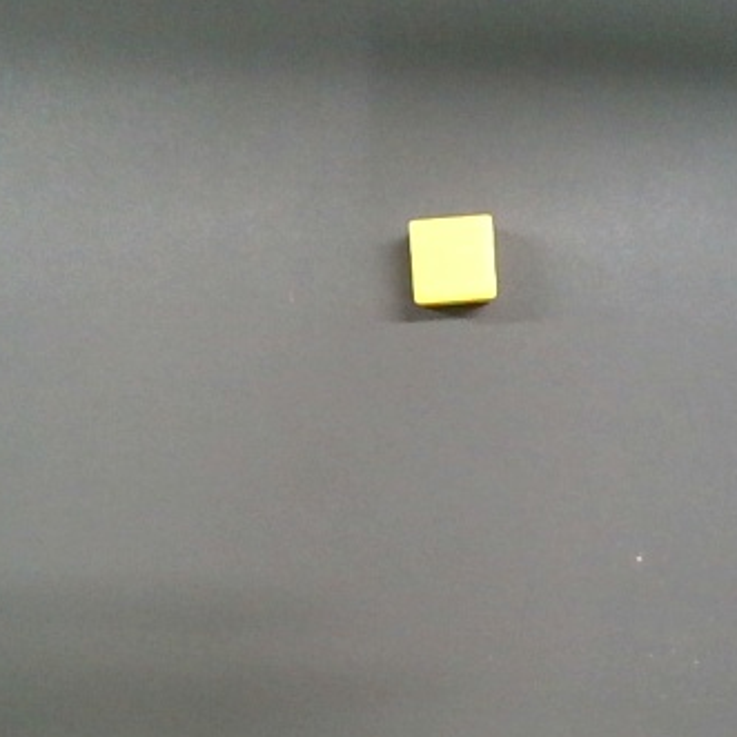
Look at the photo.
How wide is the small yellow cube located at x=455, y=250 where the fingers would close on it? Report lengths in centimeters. 4.8 cm
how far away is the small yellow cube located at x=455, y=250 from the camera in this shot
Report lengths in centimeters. 51.9 cm
